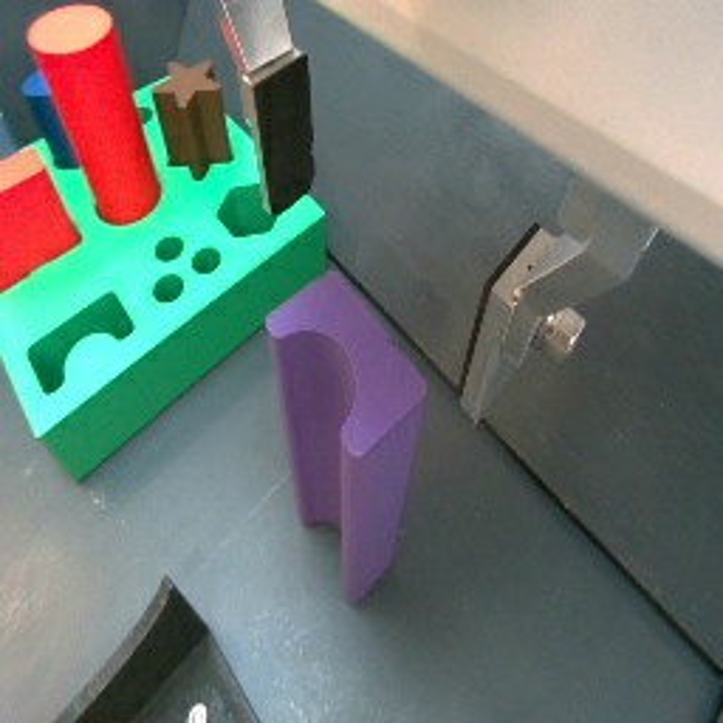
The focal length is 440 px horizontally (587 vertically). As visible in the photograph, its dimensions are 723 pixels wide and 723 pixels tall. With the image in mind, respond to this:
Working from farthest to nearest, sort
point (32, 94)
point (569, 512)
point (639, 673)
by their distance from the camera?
point (32, 94)
point (569, 512)
point (639, 673)

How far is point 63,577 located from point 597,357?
35.1cm

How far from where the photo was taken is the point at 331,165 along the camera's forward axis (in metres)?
0.390

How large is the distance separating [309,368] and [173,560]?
16.2 centimetres

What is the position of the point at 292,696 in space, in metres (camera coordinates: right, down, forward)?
(-0.034, 0.141, 0.246)

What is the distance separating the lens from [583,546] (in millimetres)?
287

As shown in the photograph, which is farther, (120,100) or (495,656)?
(120,100)

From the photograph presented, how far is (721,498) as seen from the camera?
0.247 m

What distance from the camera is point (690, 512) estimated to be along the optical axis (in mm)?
254

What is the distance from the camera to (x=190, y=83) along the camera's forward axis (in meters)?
0.343

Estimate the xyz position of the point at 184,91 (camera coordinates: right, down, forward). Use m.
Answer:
(-0.130, -0.156, 0.337)

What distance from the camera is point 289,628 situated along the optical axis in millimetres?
262

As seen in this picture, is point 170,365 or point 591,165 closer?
point 591,165

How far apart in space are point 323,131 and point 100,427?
10.13 inches

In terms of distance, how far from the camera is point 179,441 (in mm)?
315

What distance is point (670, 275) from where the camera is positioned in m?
0.258

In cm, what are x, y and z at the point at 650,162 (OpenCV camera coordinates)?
(4.3, -2.2, 6.3)

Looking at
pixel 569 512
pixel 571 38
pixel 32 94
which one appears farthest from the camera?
pixel 32 94

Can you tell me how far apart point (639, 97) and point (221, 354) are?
1.039ft

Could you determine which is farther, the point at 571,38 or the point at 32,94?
the point at 32,94

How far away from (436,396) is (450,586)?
0.105 metres

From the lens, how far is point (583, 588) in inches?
10.83
